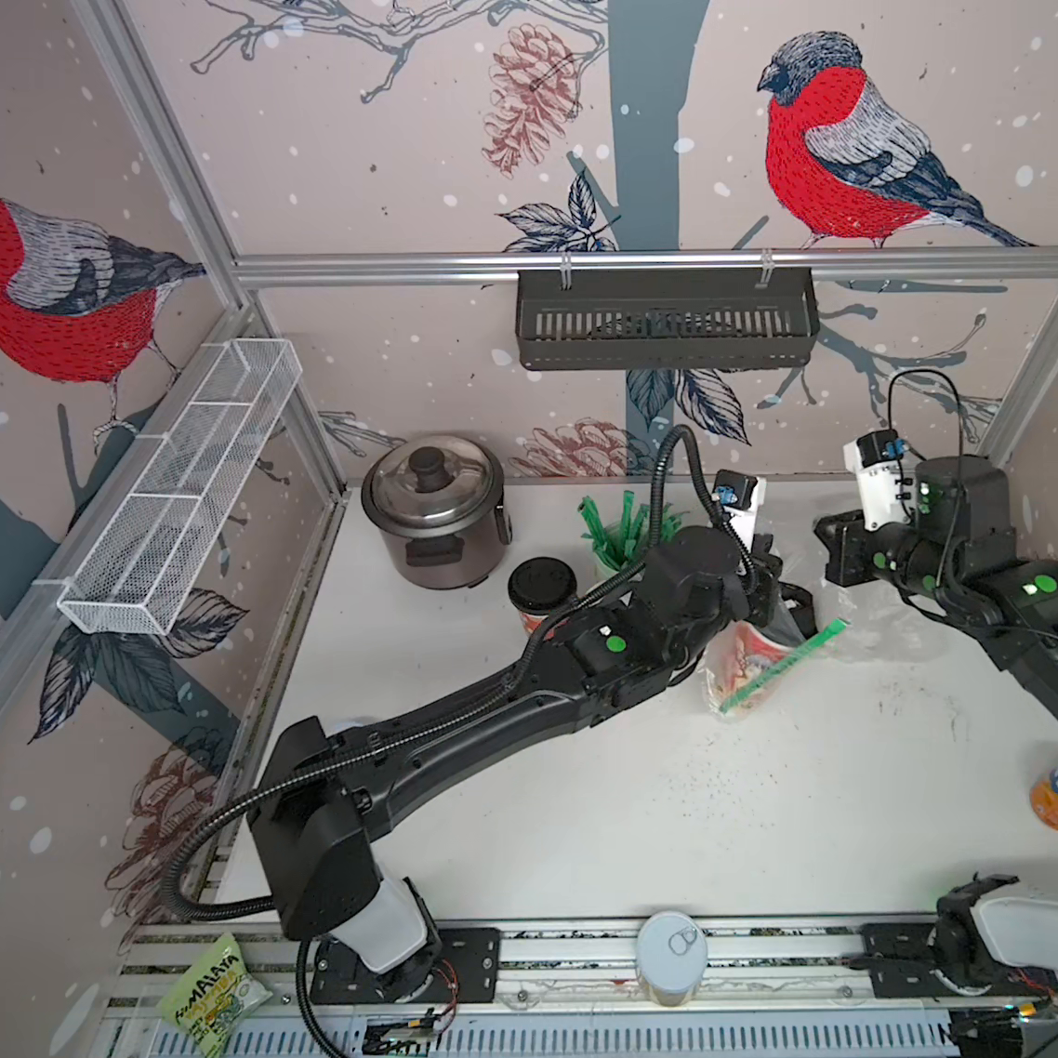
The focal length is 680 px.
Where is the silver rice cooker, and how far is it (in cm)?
(438, 512), 93.8 cm
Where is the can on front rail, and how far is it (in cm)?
(670, 947), 71.2 cm
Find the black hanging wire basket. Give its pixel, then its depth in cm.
(679, 318), 108.1 cm
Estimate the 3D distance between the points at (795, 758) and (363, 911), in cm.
60.5
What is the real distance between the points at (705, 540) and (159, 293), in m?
0.772
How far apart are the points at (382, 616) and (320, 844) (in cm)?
69.4
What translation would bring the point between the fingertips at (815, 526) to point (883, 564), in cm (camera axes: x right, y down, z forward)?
2.9, 3.7, -12.1
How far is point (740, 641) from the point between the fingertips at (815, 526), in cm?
15.5
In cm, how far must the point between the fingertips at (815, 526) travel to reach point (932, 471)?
20.3
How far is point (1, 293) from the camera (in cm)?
63.1
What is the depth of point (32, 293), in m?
0.666
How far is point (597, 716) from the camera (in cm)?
52.6
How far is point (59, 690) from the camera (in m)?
0.687
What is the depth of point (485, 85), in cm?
80.8
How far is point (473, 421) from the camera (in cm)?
119.1
